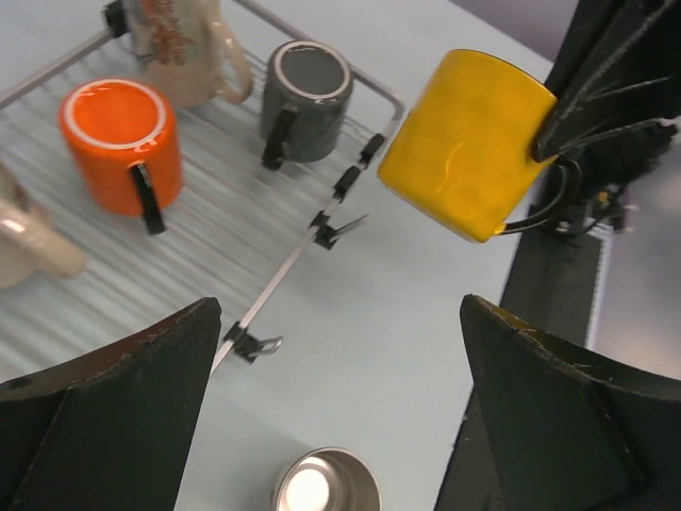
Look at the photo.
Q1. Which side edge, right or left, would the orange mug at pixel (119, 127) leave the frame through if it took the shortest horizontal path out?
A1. left

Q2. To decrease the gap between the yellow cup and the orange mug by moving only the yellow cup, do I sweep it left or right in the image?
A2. left

